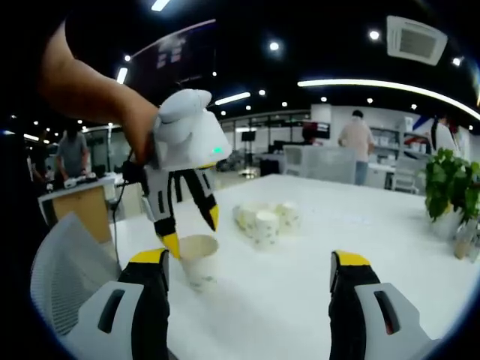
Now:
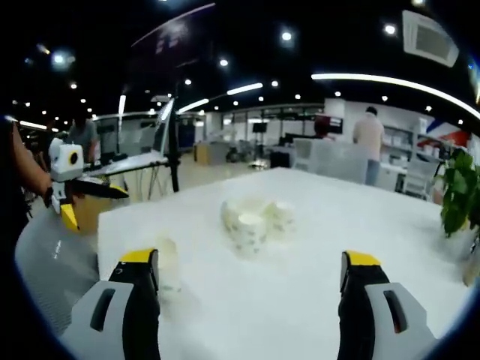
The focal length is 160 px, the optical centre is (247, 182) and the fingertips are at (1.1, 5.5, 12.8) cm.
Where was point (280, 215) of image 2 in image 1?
[287, 213]
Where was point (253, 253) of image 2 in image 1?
[269, 246]
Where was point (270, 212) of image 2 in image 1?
[279, 211]
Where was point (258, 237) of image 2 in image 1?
[274, 231]
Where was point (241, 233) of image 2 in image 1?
[258, 229]
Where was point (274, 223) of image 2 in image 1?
[284, 219]
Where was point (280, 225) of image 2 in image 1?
[288, 221]
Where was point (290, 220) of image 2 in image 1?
[296, 216]
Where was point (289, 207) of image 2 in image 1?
[294, 206]
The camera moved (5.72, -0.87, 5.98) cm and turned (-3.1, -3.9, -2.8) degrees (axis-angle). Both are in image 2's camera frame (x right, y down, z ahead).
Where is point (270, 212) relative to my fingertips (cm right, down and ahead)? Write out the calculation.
Match in image 1: (279, 211)
Lens distortion: small
With the camera's turn undone = (279, 211) rotated by (3.1, 3.9, 2.8) degrees = (289, 204)
Shift in x = 289 - 270 = 19 px
Pixels from centre = 289 - 247 = 42 px
Depth = (focal length · move right - pixels from centre · move ahead) / shift = (160 · 5.72 - 42 · 5.98) / 19 = (915.2 - 251.16) / 19 = 664.04 / 19 = 34.9 cm
Right of the camera ≈ 5.1 cm
Down from the camera ≈ 6.7 cm
From the fingertips = (right, down, depth) - fingertips = (5.1, 6.7, 34.9) - (1.1, 5.5, 12.8) = (4.0, 1.2, 22.1) cm
Would closing now pinch that exact spot? no
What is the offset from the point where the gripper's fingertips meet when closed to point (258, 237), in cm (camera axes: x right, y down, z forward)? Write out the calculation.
Match in image 1: (274, 231)
Lens distortion: small
With the camera's turn undone = (274, 231) rotated by (3.1, 3.9, 2.8) degrees = (283, 224)
Shift in x = 283 - 258 = 25 px
Pixels from centre = 283 - 247 = 36 px
Depth = (focal length · move right - pixels from centre · move ahead) / shift = (160 · 5.72 - 36 · 5.98) / 25 = (915.2 - 215.28) / 25 = 699.92 / 25 = 28.0 cm
Right of the camera ≈ 1.9 cm
Down from the camera ≈ 10.1 cm
From the fingertips = (right, down, depth) - fingertips = (1.9, 10.1, 28.0) - (1.1, 5.5, 12.8) = (0.8, 4.6, 15.2) cm
Would closing now pinch that exact spot? no
